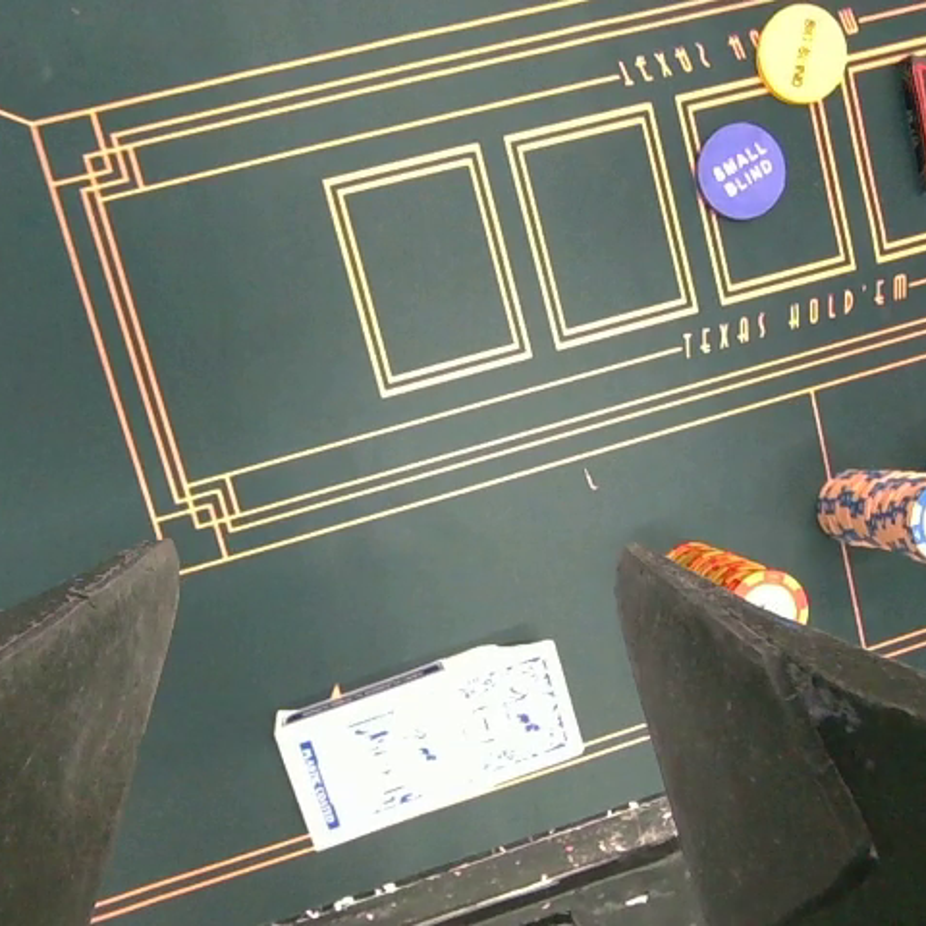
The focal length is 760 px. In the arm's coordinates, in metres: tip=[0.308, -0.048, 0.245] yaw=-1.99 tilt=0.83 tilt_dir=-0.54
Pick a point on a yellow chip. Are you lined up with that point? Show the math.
Yellow chip: at (801, 47)
Where the gripper would land if lowered straight down: (335, 482)
Error right in the picture ~ 0.234 m
Error up in the picture ~ 0.224 m
Picture right, in the arm's axes = (cos(yaw), sin(yaw)) = (cos(-1.99), sin(-1.99)) = (-0.407, -0.913)
Picture up, in the arm's axes = (-sin(yaw), cos(yaw)) = (0.913, -0.407)
Move = error right * picture right + error up * picture up = 0.234 * (-0.407, -0.913) + 0.224 * (0.913, -0.407) = (0.109, -0.305) m
Target = tip + move = (0.308, -0.048) + (0.109, -0.305) = (0.417, -0.353) m
Distance to move = sqrt(0.109**2 + (-0.305)**2) = 0.324 m
Lined up (within 0.02 m)? 0.324 >= 0.02, so no
